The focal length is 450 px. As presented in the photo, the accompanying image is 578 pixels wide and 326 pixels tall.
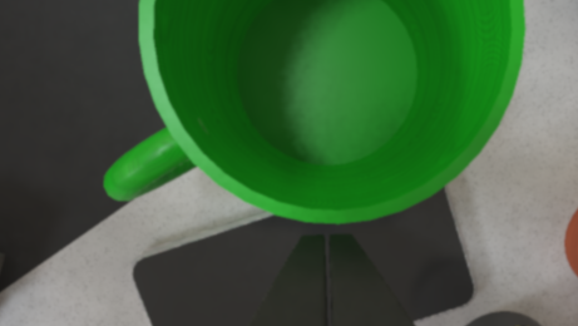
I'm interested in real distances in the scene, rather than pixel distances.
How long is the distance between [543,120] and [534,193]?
0.108 feet

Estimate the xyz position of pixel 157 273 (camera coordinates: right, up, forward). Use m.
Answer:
(-0.057, -0.049, 0.201)

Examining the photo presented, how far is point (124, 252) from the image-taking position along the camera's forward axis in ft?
0.69

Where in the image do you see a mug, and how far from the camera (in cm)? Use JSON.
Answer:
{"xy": [325, 72], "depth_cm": 19.1}

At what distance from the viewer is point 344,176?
6.09 inches

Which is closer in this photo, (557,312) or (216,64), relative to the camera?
(216,64)

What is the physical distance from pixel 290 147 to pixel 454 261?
8.8 cm

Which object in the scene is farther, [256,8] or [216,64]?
[256,8]

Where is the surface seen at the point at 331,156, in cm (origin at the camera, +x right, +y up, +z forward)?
(1.9, 0.3, 19.5)

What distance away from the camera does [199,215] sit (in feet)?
0.68

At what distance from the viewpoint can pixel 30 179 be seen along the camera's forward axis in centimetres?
21.0

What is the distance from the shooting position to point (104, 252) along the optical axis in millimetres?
210

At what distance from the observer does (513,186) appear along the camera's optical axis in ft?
0.64

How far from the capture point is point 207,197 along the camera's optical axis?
205mm

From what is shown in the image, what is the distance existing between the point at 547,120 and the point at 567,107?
0.01m

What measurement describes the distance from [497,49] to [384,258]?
115 millimetres

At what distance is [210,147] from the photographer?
110mm

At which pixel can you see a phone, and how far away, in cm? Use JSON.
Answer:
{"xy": [246, 256], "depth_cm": 19.8}
